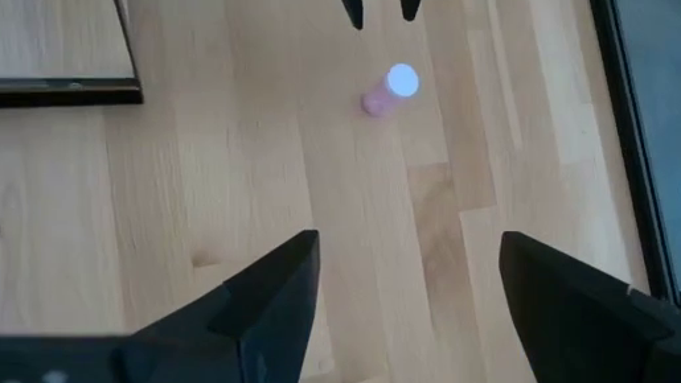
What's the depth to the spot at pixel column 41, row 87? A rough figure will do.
The spot at pixel column 41, row 87 sits about 11 inches away.
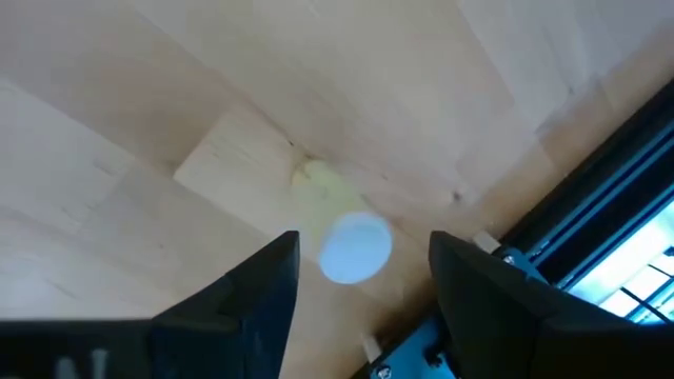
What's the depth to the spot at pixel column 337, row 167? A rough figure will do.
The spot at pixel column 337, row 167 sits about 7 inches away.
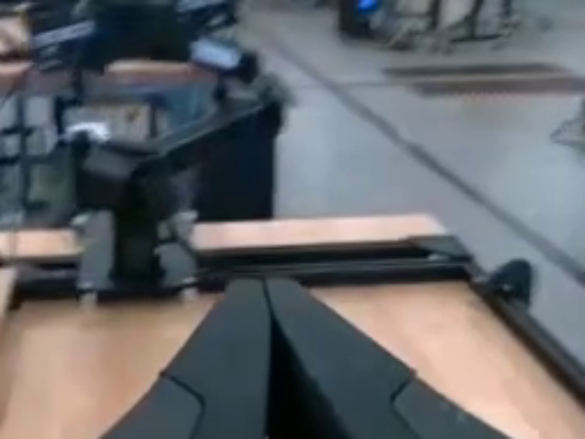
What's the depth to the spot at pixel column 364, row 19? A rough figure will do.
The spot at pixel column 364, row 19 sits about 234 inches away.
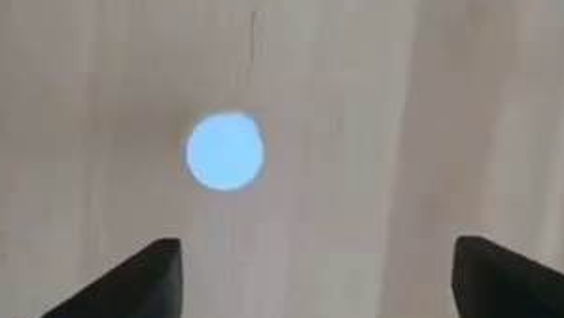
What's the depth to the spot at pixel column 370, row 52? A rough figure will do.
The spot at pixel column 370, row 52 sits about 11 inches away.
